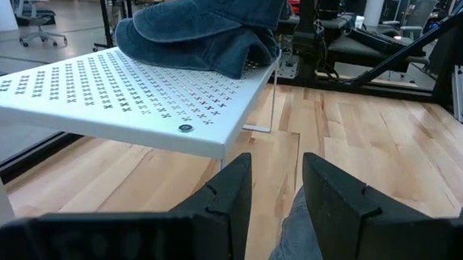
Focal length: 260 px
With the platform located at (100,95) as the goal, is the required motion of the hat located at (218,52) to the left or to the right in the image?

left

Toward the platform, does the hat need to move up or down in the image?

down

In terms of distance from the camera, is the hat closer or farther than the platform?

farther

